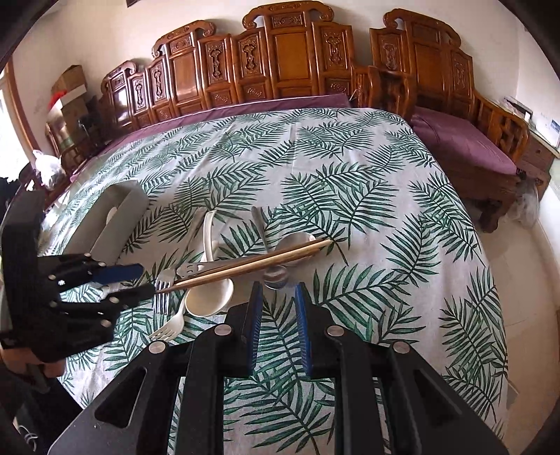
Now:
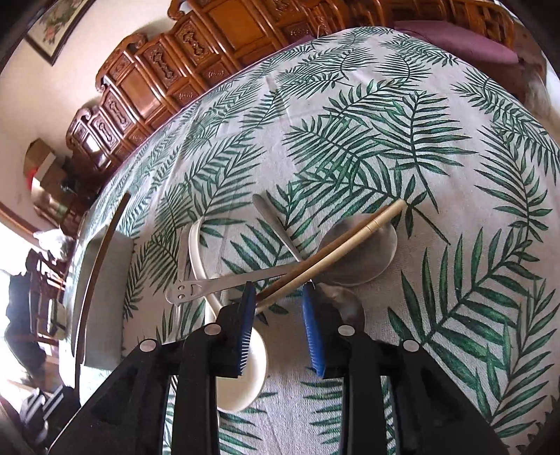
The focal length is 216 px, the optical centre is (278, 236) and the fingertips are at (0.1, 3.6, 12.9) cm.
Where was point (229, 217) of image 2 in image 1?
[233, 213]
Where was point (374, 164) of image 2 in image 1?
[326, 215]
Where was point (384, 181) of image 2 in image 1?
[327, 225]
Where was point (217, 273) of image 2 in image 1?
[216, 240]
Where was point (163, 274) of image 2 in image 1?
[173, 231]
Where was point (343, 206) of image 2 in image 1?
[299, 230]
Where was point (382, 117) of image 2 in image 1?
[346, 189]
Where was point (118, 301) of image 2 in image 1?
[122, 239]
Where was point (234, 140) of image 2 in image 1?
[252, 166]
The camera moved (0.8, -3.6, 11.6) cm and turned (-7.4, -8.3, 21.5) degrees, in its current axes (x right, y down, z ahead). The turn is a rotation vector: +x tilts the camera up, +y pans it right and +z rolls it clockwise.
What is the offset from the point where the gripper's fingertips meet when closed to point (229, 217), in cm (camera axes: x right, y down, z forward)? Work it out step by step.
Same point in image 1: (233, 213)
Lens distortion: small
With the camera's turn undone = (233, 213) rotated by (7.4, 8.3, -21.5) degrees = (253, 198)
Disparity in x = 253 - 229 = 24 px
Pixels from centre = 253 - 278 = -25 px
Depth = (focal length · move right - pixels from centre · move ahead) / disparity = (216 · 0.8 - (-25) · 11.6) / 24 = (172.8 - (-290)) / 24 = 462.8 / 24 = 19.3 cm
Right of the camera = (x - centre x) · depth / focal length = (229 - 278) · 19.3 / 216 = -4.4 cm
Down from the camera = (y - centre y) · depth / focal length = (217 - 236) · 19.3 / 216 = -1.7 cm
Offset = (right, down, depth) - fingertips = (-4.4, -1.7, 19.3) - (0.1, 3.6, 12.9) = (-4.5, -5.3, 6.4) cm
Between the fingers? no
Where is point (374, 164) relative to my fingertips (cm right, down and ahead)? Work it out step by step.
Same point in image 1: (326, 215)
Lens distortion: too large to triangulate
Estimated depth ≈ 14.4 cm
Right of the camera ≈ 7.2 cm
Down from the camera ≈ -5.4 cm
Offset = (right, down, depth) - fingertips = (7.2, -5.4, 14.4) - (0.1, 3.6, 12.9) = (7.1, -9.0, 1.5) cm
Between the fingers? no
